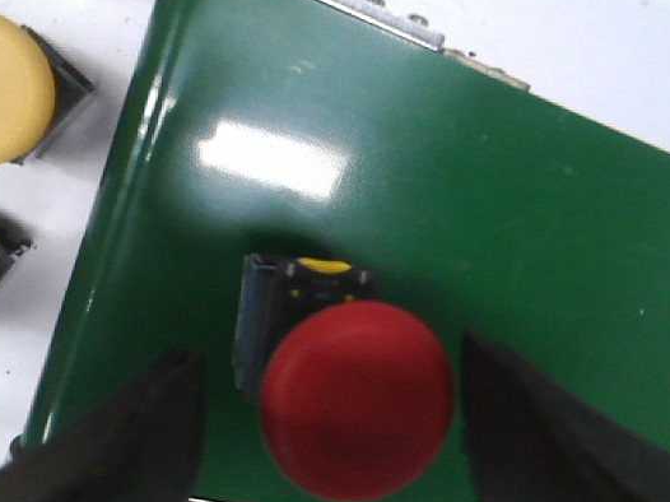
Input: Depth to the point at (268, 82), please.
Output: about 18 cm
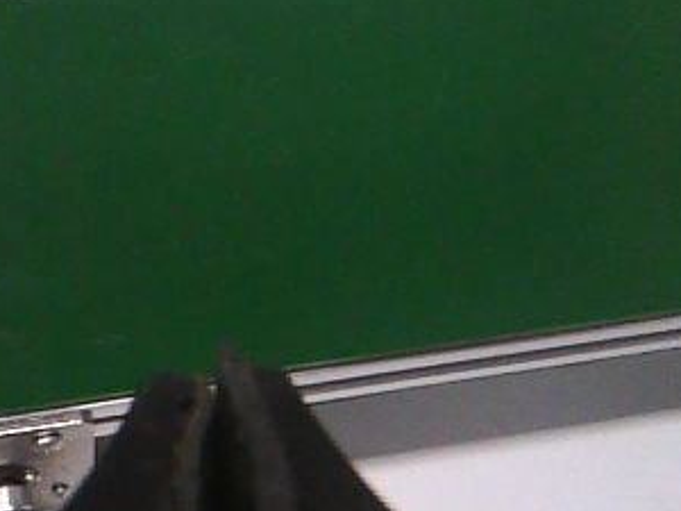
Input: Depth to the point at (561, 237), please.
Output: about 33 cm
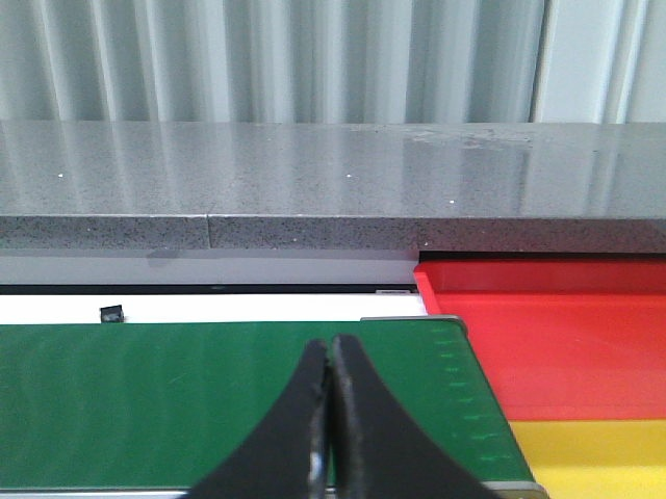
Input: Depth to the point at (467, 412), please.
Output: about 29 cm
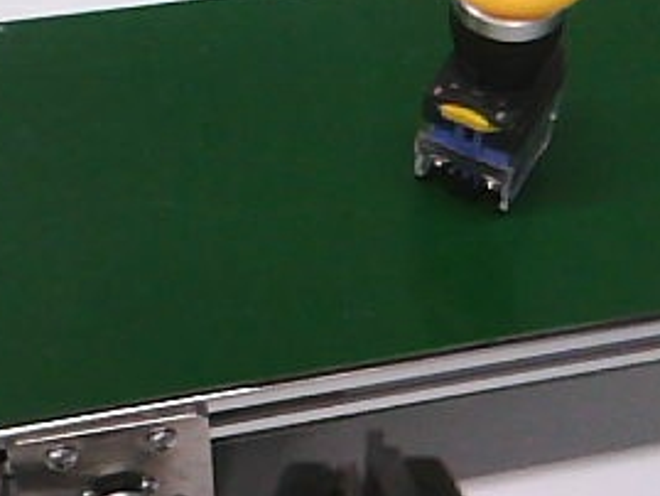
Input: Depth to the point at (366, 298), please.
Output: about 32 cm
